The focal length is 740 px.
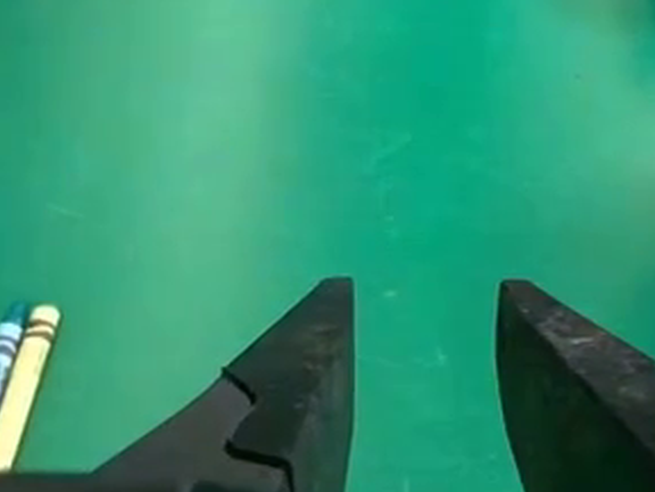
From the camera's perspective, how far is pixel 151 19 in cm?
35.4

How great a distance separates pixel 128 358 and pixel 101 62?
0.15m

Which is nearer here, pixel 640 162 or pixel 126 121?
pixel 126 121

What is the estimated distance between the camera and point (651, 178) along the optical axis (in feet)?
1.11

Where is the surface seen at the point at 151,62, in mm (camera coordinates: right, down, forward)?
(-79, -83, 335)

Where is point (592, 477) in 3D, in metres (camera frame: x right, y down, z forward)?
(0.026, 0.023, 0.074)

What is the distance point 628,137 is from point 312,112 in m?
0.16

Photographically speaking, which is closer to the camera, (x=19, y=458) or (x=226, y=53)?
(x=19, y=458)

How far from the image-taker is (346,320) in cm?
9.3

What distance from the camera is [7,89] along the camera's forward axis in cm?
31.3

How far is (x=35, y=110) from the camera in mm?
308

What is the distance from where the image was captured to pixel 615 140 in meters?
0.35

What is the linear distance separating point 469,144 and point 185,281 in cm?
14.5

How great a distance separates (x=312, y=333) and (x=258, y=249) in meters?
0.20

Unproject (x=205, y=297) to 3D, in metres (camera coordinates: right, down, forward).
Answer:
(-0.043, 0.018, 0.268)

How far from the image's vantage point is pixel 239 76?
339 millimetres

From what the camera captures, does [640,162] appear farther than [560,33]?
No

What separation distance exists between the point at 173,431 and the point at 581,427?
0.04 meters

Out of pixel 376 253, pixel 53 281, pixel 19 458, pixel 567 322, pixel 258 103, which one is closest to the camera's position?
pixel 567 322

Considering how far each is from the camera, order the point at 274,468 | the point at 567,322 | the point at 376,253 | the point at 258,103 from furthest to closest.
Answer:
the point at 258,103
the point at 376,253
the point at 567,322
the point at 274,468

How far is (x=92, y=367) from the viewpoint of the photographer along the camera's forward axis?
24.7 centimetres

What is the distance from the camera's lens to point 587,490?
0.07 metres

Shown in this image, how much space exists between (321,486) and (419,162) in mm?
258
